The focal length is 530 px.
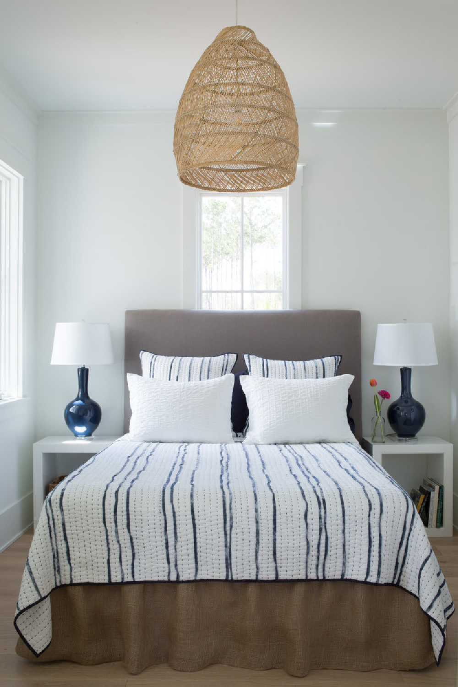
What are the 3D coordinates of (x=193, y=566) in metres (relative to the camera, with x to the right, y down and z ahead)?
(-0.13, 0.85, 2.02)

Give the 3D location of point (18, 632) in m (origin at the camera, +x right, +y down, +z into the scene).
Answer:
(-0.77, 1.06, 1.95)

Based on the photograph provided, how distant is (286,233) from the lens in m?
3.88

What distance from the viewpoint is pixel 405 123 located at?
3830 millimetres

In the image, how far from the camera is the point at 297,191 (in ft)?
12.6

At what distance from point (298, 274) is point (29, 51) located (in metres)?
2.16

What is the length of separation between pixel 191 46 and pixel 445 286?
2.33 m

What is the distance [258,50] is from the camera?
197 cm

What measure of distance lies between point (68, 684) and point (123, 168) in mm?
3182

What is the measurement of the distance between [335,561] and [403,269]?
243 centimetres

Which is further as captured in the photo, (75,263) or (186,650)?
(75,263)

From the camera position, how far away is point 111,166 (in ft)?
12.7

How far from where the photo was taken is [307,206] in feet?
12.6

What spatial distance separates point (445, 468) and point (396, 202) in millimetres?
1881

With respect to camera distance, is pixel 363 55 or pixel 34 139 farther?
pixel 34 139

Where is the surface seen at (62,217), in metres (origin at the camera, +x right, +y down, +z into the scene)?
(-1.21, -0.92, 3.88)

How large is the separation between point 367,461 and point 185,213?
2214mm

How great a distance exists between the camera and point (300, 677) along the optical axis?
1979 millimetres

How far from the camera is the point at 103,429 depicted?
3.86 meters

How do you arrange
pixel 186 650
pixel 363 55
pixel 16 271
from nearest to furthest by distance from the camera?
pixel 186 650
pixel 363 55
pixel 16 271

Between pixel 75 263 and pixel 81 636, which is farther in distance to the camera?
pixel 75 263

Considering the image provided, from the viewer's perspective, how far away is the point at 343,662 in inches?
80.1

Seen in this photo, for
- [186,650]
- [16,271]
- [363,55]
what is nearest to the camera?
[186,650]
